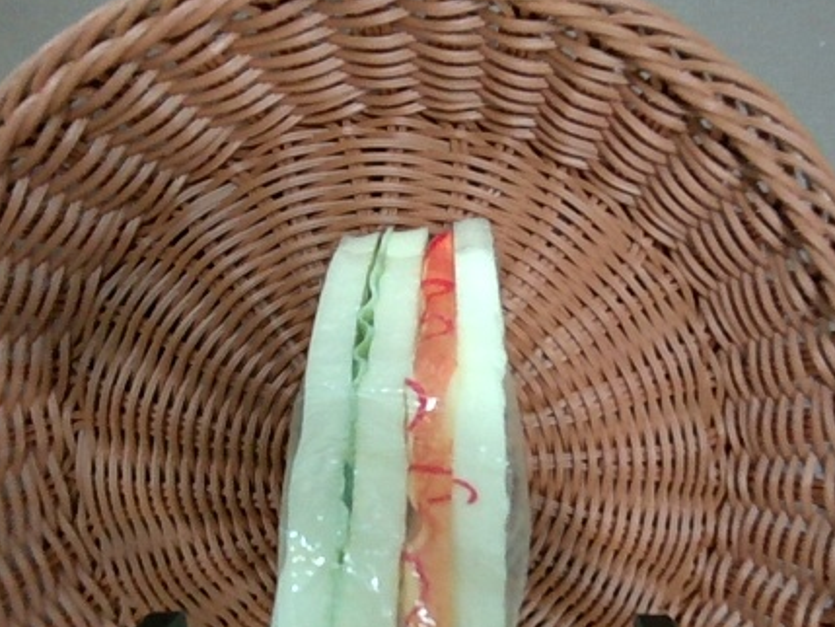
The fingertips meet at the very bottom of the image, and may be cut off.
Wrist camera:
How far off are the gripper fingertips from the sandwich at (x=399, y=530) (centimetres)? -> 2.1 cm
